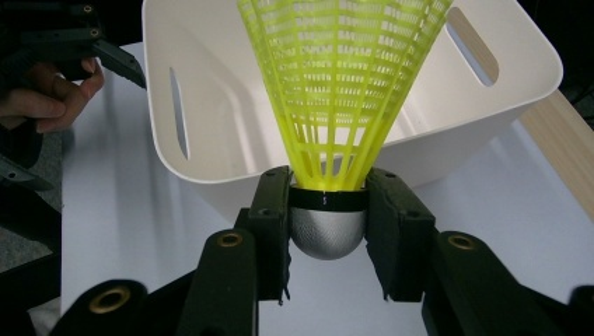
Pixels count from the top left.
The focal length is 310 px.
- the point at (65, 256) camera distance: 29.2 centimeters
- the point at (342, 104) camera distance: 6.8 centimeters
- the point at (471, 175) camera distance: 32.4 centimeters
- the point at (164, 266) camera distance: 28.7 centimeters
- the point at (203, 213) camera distance: 30.8 centimeters
- the point at (482, 143) camera distance: 23.7 centimeters
